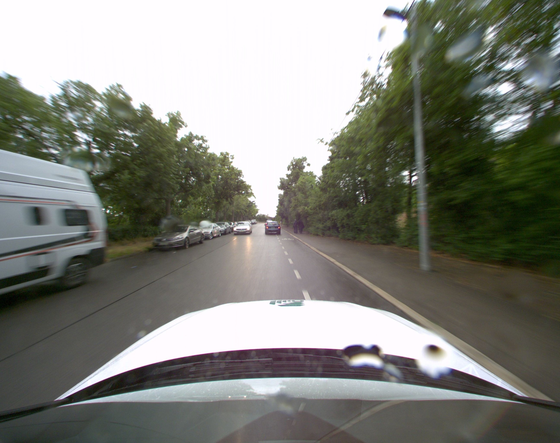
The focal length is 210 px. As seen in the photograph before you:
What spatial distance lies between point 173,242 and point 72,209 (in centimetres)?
666

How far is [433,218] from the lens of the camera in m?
8.59

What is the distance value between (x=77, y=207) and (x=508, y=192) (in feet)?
36.4

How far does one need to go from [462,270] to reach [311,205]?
1550 centimetres

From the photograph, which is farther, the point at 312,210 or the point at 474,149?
the point at 312,210

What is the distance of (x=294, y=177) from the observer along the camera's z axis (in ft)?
106

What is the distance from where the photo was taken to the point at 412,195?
466 inches

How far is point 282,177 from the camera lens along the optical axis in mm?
31705

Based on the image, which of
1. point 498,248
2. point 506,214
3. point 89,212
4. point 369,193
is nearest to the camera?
point 89,212

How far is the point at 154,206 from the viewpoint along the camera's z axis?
2007cm

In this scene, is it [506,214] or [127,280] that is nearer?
[127,280]

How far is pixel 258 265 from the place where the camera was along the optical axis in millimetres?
7212

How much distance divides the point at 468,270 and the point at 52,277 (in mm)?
10350

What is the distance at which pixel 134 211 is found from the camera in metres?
19.7

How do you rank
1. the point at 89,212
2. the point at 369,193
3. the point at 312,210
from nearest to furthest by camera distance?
1. the point at 89,212
2. the point at 369,193
3. the point at 312,210

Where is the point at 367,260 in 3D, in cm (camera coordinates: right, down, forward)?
(295, 141, 738)

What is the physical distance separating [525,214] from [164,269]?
1092 centimetres

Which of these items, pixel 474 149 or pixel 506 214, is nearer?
pixel 474 149

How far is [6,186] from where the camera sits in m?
3.96

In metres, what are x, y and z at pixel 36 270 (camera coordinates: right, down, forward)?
(-5.01, 1.00, 4.25)

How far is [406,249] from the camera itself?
10.1m

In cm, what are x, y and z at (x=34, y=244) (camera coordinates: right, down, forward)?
(-511, 49, 430)

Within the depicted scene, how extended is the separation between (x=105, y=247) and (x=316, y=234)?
52.7 ft
